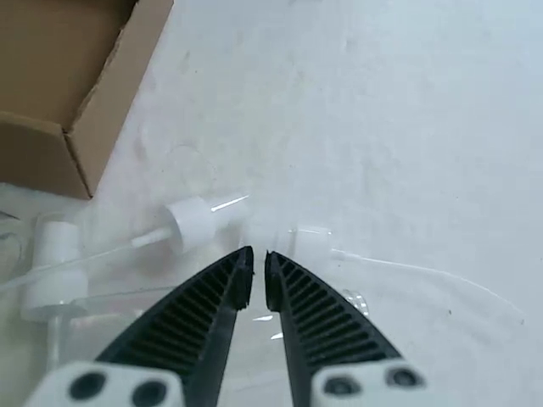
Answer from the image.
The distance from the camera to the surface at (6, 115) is 156 mm.
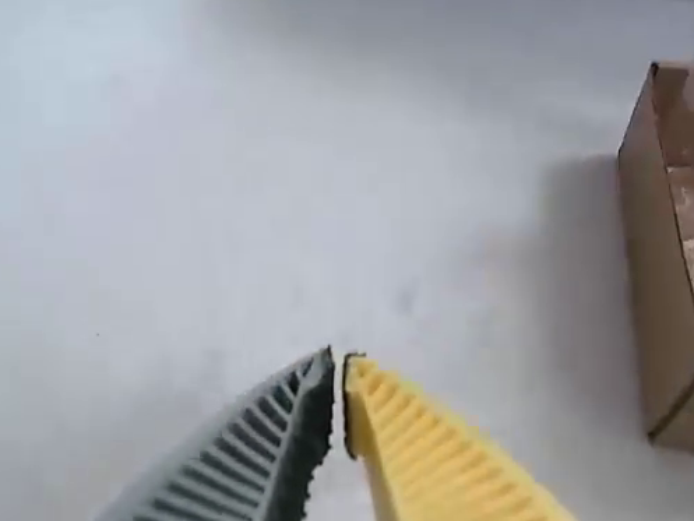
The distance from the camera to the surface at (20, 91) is 339 mm.
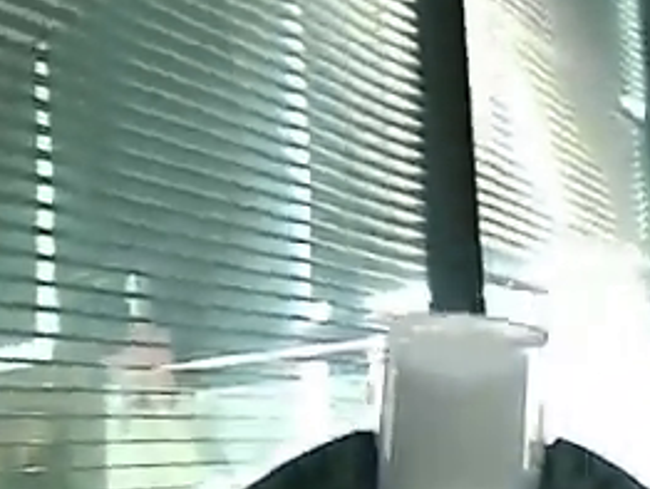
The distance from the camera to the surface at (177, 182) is 1095 mm.
